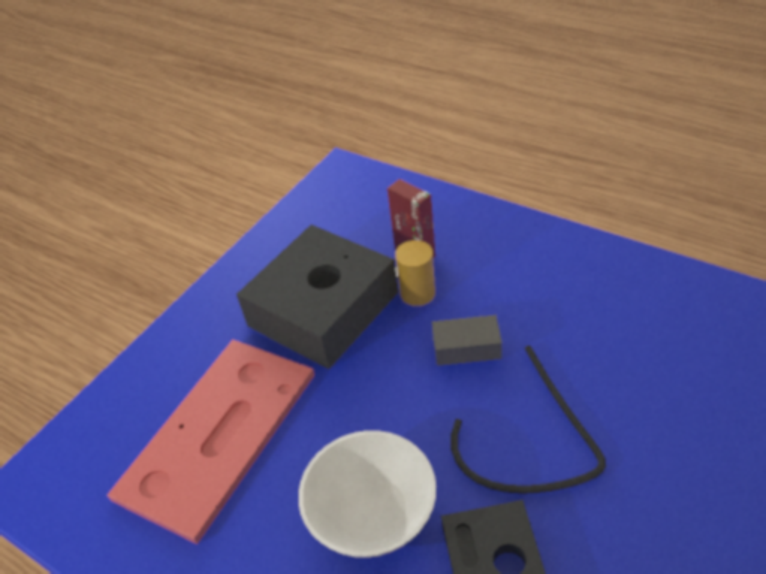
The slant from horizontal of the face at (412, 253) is 0 deg.
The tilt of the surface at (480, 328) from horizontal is 0 deg.
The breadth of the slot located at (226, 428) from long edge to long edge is 0.021 metres.
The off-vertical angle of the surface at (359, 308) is 1 deg.
